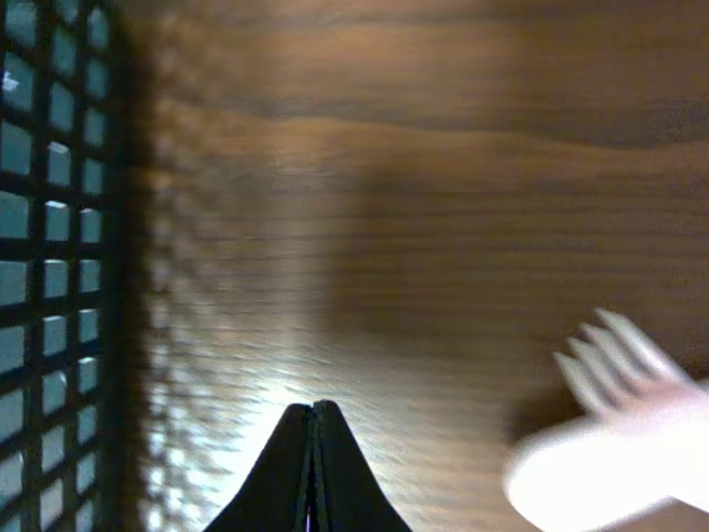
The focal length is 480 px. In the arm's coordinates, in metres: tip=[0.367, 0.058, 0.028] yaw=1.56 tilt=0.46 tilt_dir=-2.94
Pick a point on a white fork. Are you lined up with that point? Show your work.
White fork: pixel (665, 442)
Spot straight below the gripper: (324, 389)
Gap right in the image ≈ 0.091 m
Gap up in the image ≈ -0.012 m
Image right, in the arm's axes = (cos(yaw), sin(yaw)) = (cos(1.56), sin(1.56)) = (0.011, 1.000)
Image up, in the arm's axes = (-sin(yaw), cos(yaw)) = (-1.000, 0.011)
Move = gap right × image right + gap up × image up = 0.091 × (0.011, 1.000) + (-0.012) × (-1.000, 0.011) = (0.013, 0.091) m
Goal = tip + move = (0.367, 0.058) + (0.013, 0.091) = (0.380, 0.149) m
Length of the move = √(0.013² + 0.091²) = 0.092 m
Lined up (within 0.02 m)? 0.092 ≥ 0.02, so no
